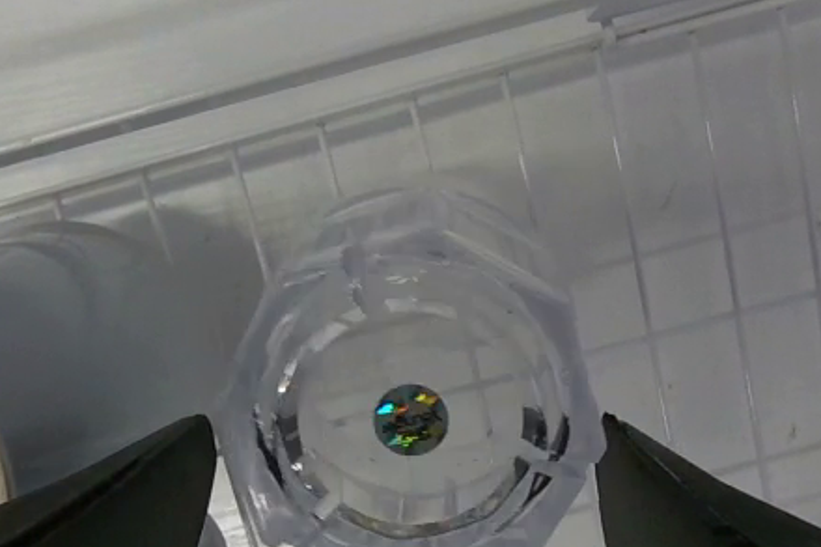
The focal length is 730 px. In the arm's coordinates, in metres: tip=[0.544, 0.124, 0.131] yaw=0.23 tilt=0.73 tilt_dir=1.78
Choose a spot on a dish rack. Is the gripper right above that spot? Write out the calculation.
Dish rack: pixel (762, 182)
Where the gripper would land: (400, 438)
Gap right in the image ≈ 0.123 m
Gap up in the image ≈ 0.060 m
Image right, in the arm's axes = (cos(yaw), sin(yaw)) = (cos(0.23), sin(0.23)) = (0.974, 0.228)
Image up, in the arm's axes = (-sin(yaw), cos(yaw)) = (-0.228, 0.974)
Move = gap right * image right + gap up * image up = 0.123 * (0.974, 0.228) + 0.060 * (-0.228, 0.974) = (0.106, 0.086) m
Goal = tip + move = (0.544, 0.124) + (0.106, 0.086) = (0.650, 0.210) m
Length of the move = sqrt(0.106^2 + 0.086^2) = 0.136 m
Lined up (within 0.02 m)? 0.136 >= 0.02, so no
